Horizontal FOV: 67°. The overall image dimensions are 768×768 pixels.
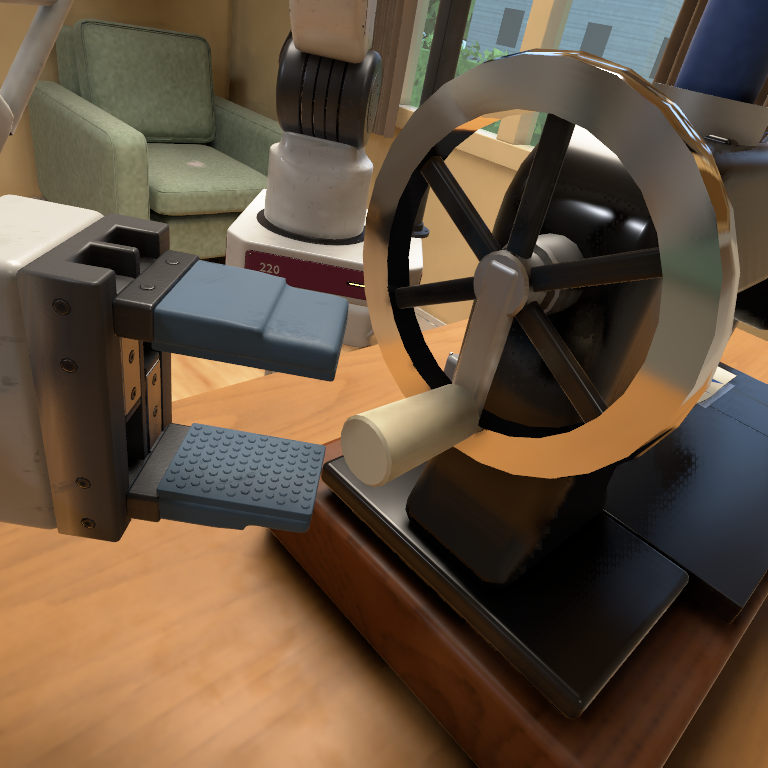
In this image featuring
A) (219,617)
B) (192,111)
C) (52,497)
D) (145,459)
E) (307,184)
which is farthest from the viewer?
(192,111)

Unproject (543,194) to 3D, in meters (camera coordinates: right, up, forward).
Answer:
(0.048, 0.057, 0.173)

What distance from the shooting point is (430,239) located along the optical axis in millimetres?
2163

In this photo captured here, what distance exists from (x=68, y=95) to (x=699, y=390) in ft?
8.373

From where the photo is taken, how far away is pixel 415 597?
0.923 feet

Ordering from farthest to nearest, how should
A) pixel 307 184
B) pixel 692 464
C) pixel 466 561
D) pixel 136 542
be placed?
pixel 307 184 > pixel 692 464 > pixel 136 542 > pixel 466 561

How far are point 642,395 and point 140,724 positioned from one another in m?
0.257

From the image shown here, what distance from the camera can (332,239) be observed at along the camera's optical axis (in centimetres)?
104.3

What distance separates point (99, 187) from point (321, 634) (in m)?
2.035

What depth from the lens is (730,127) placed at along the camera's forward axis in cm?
21.2

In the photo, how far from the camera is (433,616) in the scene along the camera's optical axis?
0.900 ft

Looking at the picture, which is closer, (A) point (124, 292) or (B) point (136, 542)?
(A) point (124, 292)

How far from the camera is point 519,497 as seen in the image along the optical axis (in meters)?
0.250

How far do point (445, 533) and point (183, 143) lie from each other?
9.161 feet

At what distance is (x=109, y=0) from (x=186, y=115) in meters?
0.505

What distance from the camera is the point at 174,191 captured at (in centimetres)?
202.5

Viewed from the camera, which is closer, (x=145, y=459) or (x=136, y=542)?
(x=145, y=459)

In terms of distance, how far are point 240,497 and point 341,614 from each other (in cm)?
16.5

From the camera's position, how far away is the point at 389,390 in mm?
537

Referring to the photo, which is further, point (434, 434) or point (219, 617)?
point (219, 617)

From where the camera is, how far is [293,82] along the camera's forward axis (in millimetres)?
915

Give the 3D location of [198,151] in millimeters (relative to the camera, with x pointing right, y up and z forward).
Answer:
(-790, 990, 2474)

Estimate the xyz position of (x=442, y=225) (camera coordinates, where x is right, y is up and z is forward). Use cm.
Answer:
(21.2, 57.5, 210.6)
